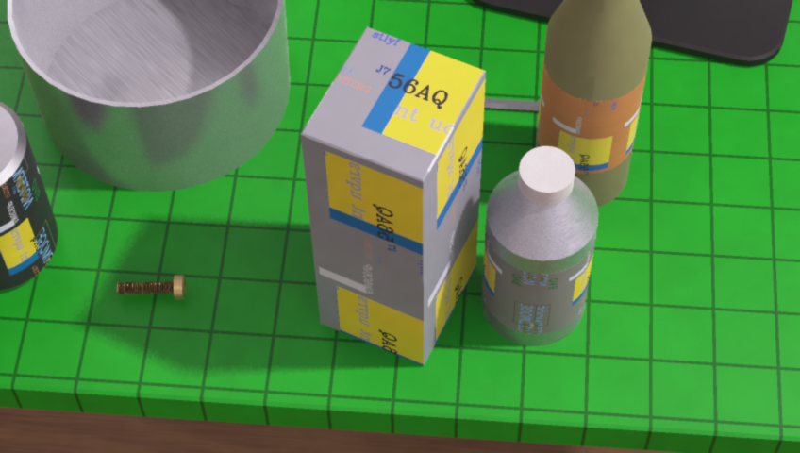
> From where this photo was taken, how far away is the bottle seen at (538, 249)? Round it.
95 centimeters.
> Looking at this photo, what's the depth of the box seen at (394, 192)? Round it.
88 centimeters.
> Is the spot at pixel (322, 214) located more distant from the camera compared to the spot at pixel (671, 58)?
No.
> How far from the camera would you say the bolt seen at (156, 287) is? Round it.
105 centimeters.
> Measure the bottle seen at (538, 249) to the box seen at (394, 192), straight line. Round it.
11 centimeters.
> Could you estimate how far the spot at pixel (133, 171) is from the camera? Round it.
108 centimeters.
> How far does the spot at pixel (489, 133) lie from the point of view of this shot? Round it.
112 centimeters.
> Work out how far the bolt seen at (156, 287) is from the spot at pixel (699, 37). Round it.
40 centimeters.
